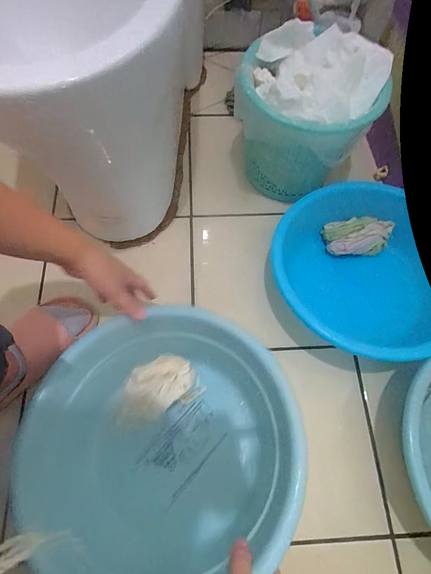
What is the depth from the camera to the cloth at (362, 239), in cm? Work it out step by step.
Opposite edges: (320, 234), (392, 232)
Actual size parallel to the image plane: about 14.7 cm
Size in the image = sqrt((392 - 320)^2 + (234 - 232)^2) = 72 px
Focal length: about 330 px
Depth = focal length * actual size / size in the image = 330 * 14.7 / 72 = 67.4 cm
